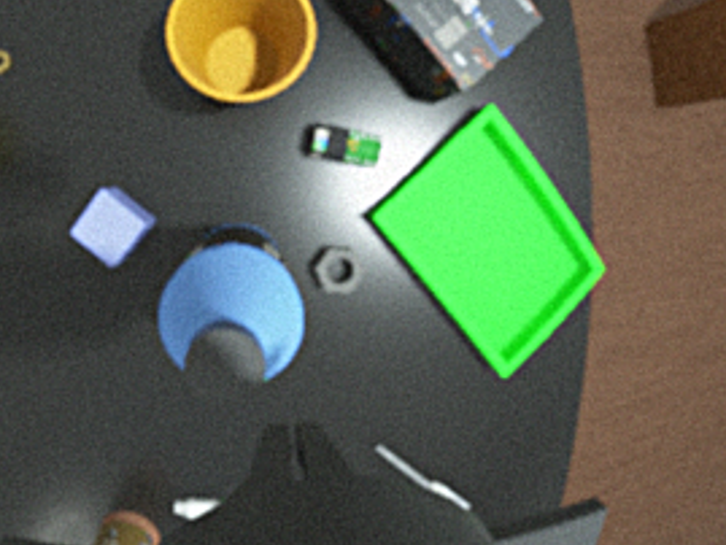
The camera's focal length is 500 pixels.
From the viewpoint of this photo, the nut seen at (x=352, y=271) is 0.381 m away.
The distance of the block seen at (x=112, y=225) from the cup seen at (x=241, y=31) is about 0.175 m.
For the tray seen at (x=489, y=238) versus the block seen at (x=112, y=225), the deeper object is the tray.
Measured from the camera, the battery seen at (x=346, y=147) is 0.349 m away.
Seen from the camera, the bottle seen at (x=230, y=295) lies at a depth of 0.203 m.
